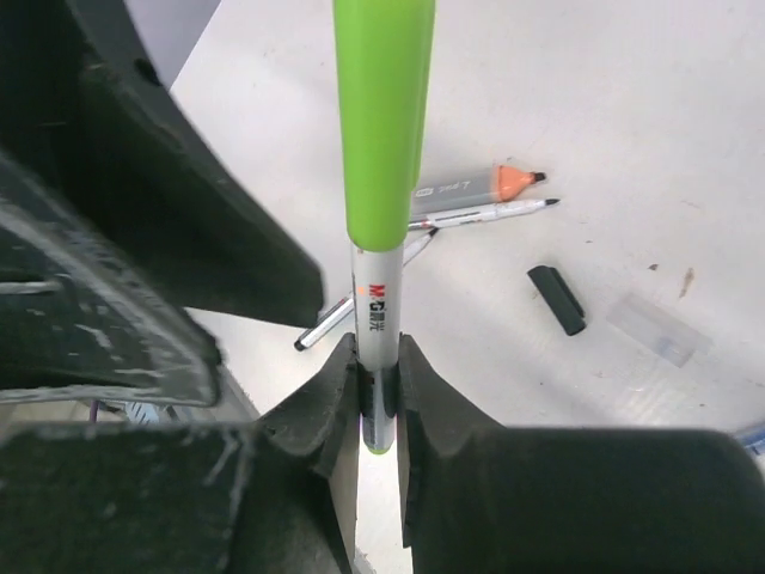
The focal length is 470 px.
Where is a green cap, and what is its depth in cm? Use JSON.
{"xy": [384, 36], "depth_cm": 5.3}
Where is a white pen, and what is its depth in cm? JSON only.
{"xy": [493, 212], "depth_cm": 28.4}
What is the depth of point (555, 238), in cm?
26.7
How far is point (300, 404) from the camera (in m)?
0.089
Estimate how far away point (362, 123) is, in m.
0.062
